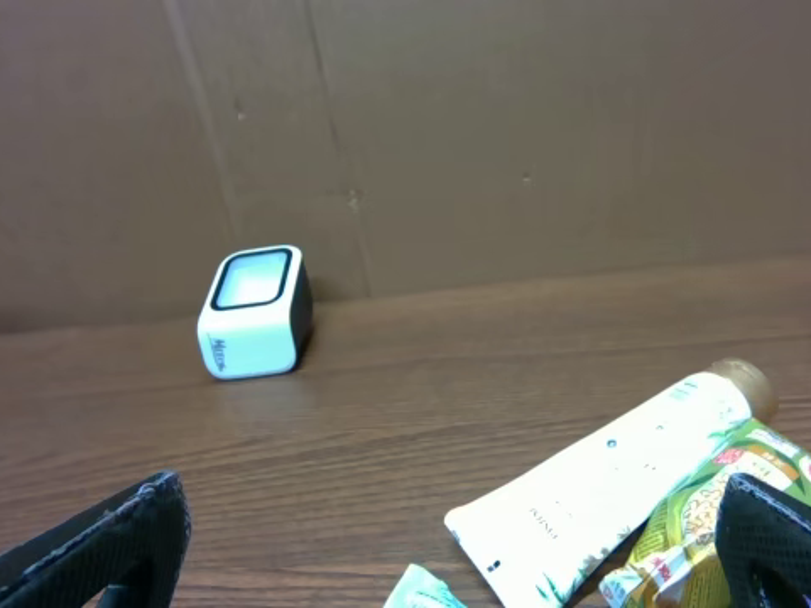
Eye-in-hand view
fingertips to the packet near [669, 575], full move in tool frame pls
The hand-frame displacement from the fingertips to the packet near [669, 575] is 9.2 cm to the right, 12.7 cm down and 8.8 cm forward.
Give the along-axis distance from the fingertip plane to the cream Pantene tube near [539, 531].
13.9 cm in the pointing direction.
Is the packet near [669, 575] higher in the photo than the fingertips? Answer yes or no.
No.
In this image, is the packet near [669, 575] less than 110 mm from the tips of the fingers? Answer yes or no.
no
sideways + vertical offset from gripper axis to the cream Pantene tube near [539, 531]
It's 4.6 cm to the right and 15.7 cm down in the gripper's frame.
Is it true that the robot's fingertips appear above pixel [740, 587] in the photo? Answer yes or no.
Yes.
